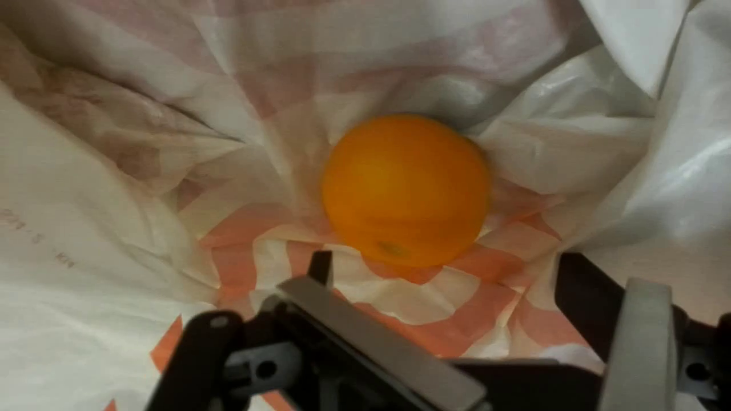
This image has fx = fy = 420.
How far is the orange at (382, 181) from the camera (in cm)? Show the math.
Actual span: about 8.1 cm
Edges: (329, 156), (481, 228)
Span in pixels = sqrt((481 - 329)^2 + (228 - 156)^2) = 168 px
Depth = focal length * actual span / span in pixels = 420 * 8.1 / 168 = 20.2 cm
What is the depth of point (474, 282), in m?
0.254
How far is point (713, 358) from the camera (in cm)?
11.1
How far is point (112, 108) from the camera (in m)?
0.194
